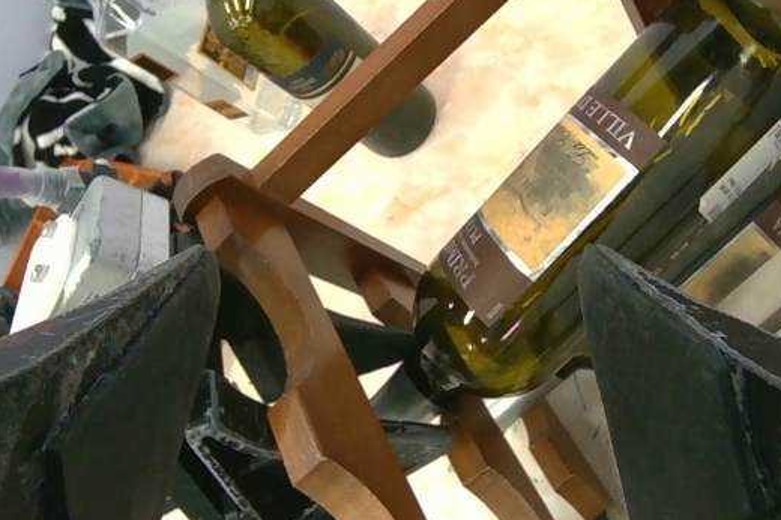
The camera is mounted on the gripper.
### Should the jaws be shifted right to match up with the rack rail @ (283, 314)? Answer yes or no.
no

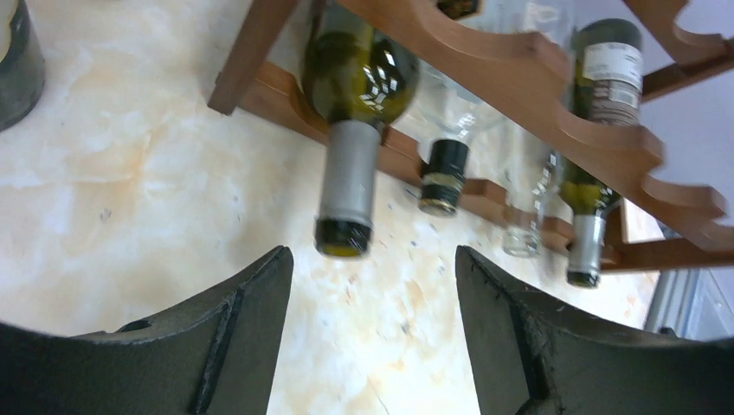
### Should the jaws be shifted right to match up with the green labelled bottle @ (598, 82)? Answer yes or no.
yes

